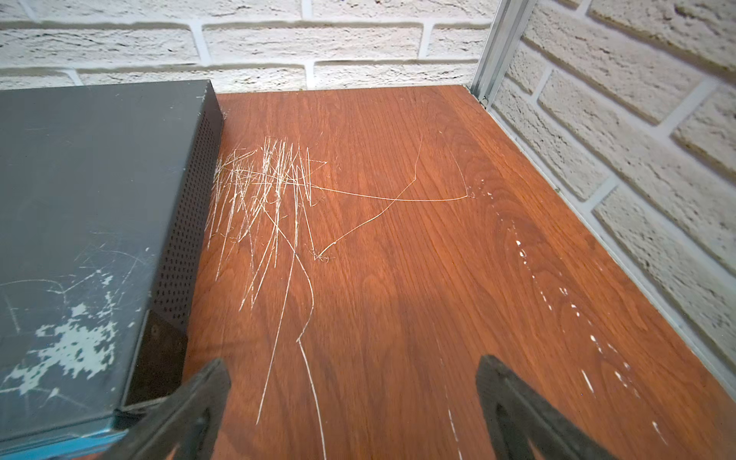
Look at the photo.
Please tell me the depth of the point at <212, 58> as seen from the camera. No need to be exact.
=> Roughly 0.35 meters from the viewpoint.
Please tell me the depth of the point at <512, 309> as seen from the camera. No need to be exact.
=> Roughly 0.19 meters from the viewpoint.
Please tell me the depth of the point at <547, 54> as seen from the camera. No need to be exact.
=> Roughly 0.31 meters from the viewpoint.
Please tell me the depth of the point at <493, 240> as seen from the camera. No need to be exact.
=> Roughly 0.23 meters from the viewpoint.
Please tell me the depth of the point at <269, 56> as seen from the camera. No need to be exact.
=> Roughly 0.36 meters from the viewpoint.
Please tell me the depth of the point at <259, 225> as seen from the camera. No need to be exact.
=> Roughly 0.22 meters from the viewpoint.
